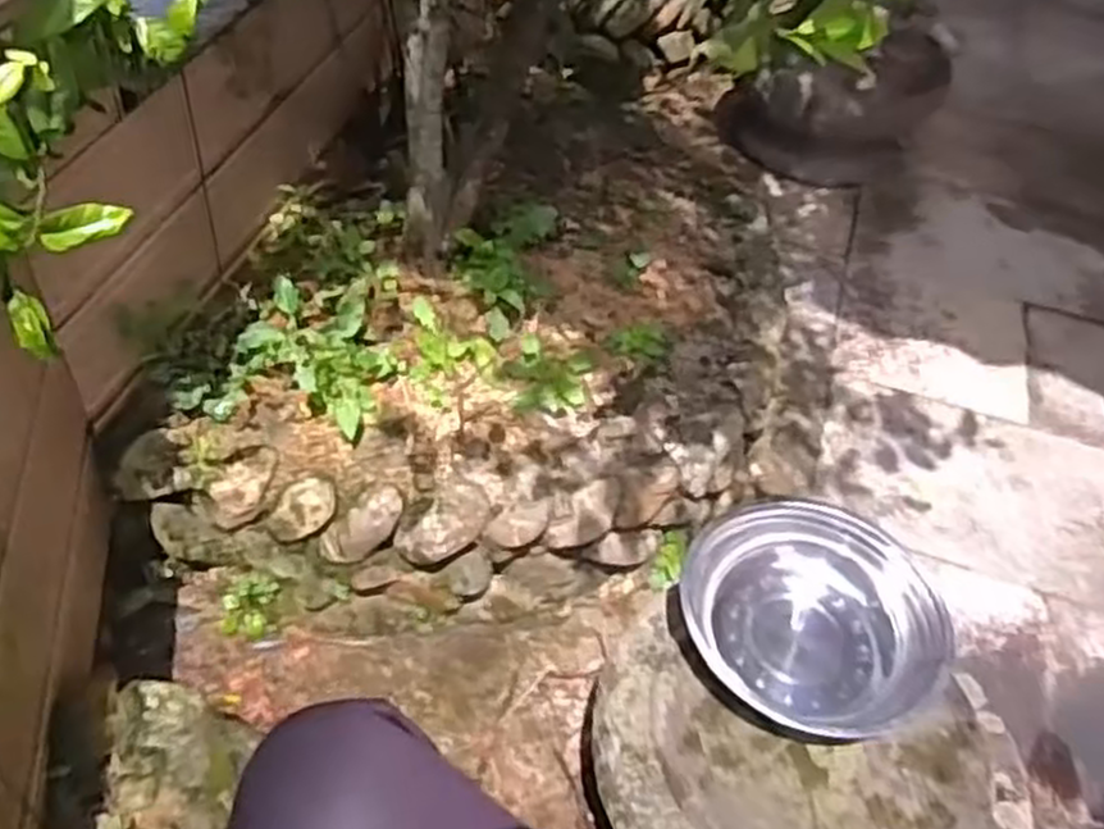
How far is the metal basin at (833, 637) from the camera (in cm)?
95.0
